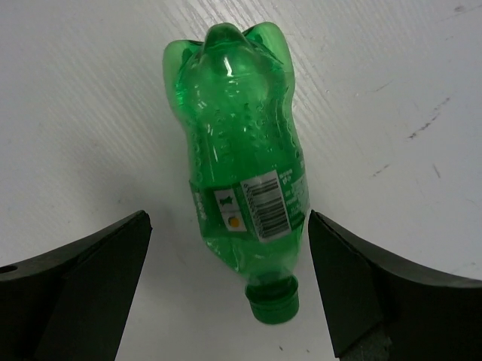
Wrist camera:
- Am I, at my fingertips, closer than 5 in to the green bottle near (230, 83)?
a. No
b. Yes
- b
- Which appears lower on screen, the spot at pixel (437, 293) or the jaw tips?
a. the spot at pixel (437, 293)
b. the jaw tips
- a
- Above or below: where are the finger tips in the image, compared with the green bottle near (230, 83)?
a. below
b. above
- a
